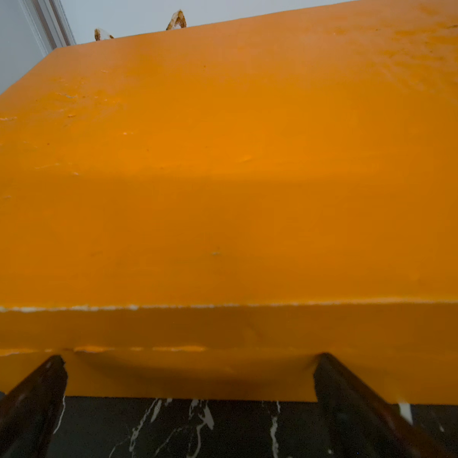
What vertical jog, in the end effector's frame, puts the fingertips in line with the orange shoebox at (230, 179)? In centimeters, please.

Move the gripper 5.9 centimeters up.

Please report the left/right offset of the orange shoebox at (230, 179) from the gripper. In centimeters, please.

1.4 centimeters to the right or so.

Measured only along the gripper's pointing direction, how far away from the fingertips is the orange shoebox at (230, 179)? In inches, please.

Roughly 1.1 inches.

